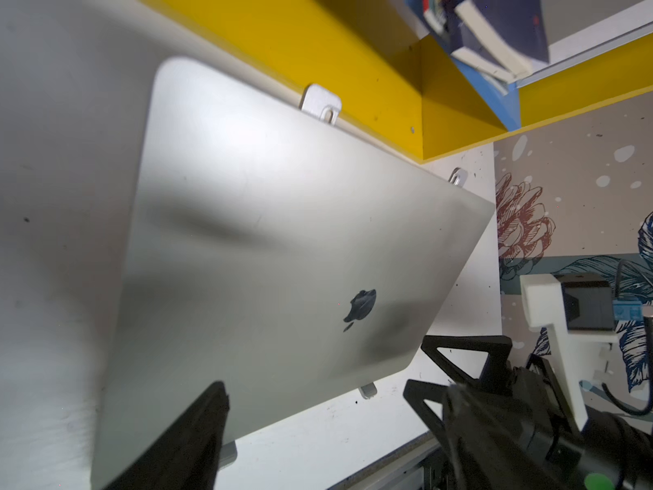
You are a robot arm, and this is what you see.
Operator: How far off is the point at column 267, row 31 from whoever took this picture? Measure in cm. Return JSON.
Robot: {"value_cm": 25.4}
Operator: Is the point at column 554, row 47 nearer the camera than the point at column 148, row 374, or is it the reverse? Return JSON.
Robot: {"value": "point at column 148, row 374"}
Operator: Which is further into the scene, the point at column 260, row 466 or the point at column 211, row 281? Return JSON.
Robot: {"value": "point at column 260, row 466"}
